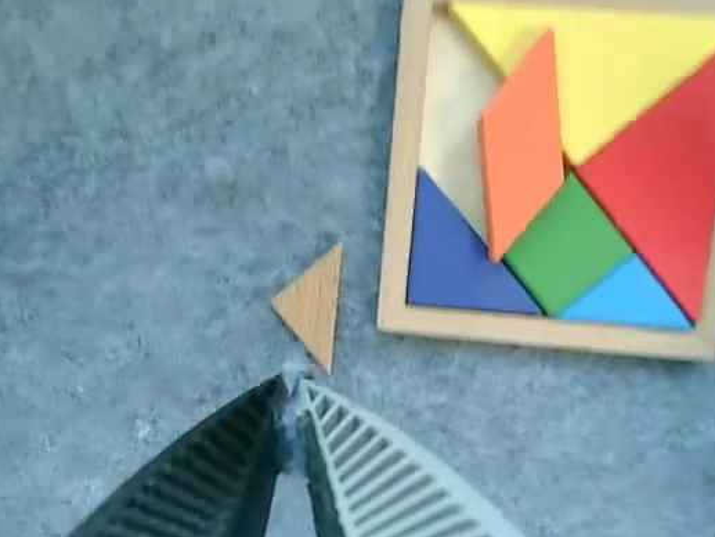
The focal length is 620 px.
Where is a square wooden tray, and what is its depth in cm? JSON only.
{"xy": [397, 172], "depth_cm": 21.9}
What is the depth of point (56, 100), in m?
0.231
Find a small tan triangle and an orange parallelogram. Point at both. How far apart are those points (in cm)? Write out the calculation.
Small tan triangle: at (314, 307), depth ≈ 23.2 cm
Orange parallelogram: at (520, 146), depth ≈ 20.6 cm
Gap in the image plane ≈ 8.7 cm
Depth gap = 23.2 − 20.6 = 2.6 cm
Straight-line distance = √(gap in the image plane² + depth gap²) = √(8.7² + 2.6²) = 9.1 cm
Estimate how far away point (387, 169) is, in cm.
22.6
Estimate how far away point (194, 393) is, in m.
0.244
